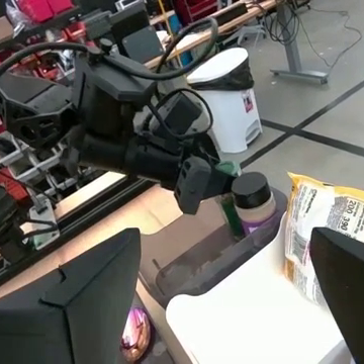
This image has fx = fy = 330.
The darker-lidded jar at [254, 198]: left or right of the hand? right
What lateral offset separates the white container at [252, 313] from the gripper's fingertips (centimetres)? right 5.7cm
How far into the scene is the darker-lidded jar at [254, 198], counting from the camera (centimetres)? 37.0cm
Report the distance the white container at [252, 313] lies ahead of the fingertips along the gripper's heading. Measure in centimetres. 20.2cm
